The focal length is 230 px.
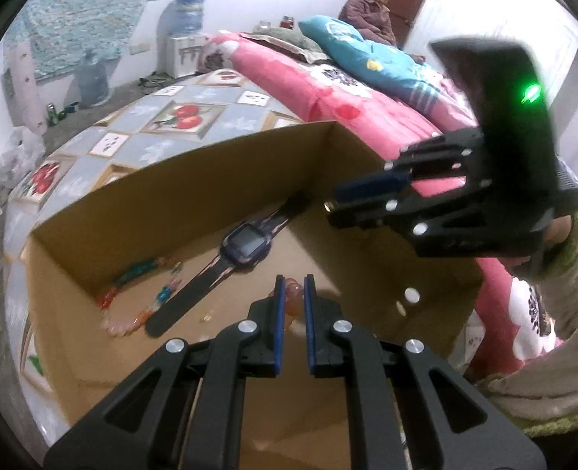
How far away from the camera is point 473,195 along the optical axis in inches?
3.82

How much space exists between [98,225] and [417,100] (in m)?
0.75

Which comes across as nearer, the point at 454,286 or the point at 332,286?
the point at 454,286

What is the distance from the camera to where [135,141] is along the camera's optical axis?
0.30 meters

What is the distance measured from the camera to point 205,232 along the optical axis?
0.23 metres

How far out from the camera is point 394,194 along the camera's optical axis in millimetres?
137

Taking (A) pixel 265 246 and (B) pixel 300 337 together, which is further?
(A) pixel 265 246

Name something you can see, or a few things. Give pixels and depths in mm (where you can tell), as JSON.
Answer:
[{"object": "open cardboard box", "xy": [187, 181], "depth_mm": 167}, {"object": "pink bead bracelet", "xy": [291, 304]}, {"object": "pink blanket", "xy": [331, 93], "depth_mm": 433}, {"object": "seated person", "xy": [369, 13]}, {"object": "dark smartwatch", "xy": [243, 245], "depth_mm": 231}, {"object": "blue pillow", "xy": [369, 51], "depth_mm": 547}]

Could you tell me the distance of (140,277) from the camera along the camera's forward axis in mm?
198

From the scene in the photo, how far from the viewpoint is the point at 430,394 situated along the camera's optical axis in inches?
1.75

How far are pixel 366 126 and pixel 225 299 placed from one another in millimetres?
387

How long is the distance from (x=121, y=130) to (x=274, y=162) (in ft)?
1.05

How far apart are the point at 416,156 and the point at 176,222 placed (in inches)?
8.14

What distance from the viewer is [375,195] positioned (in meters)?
0.16

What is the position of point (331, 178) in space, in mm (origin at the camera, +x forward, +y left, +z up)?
(260, -48, 65)

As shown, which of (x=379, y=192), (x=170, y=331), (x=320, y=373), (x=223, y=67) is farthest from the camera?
(x=223, y=67)

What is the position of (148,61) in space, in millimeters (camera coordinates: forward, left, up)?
(1253, 1176, 1402)

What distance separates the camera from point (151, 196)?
15.3 cm
